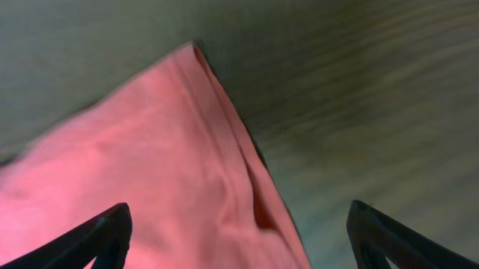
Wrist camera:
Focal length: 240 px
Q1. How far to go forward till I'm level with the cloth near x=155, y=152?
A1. About 2.5 inches

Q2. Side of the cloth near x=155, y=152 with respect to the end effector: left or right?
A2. Left

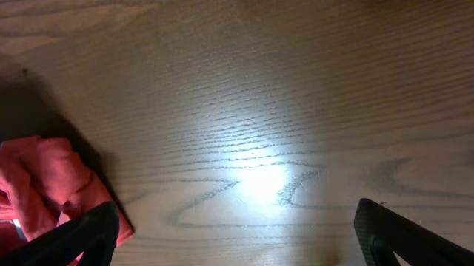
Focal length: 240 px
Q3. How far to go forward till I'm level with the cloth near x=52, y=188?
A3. About 5.0 inches

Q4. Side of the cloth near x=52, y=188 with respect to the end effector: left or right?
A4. Left

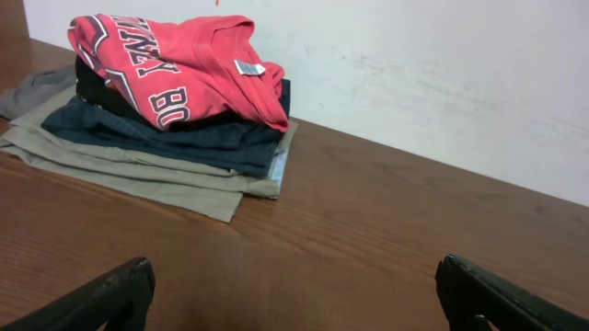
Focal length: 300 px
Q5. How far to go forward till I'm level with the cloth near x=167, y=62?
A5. About 11.6 inches

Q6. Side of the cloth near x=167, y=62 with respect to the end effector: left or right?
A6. Left

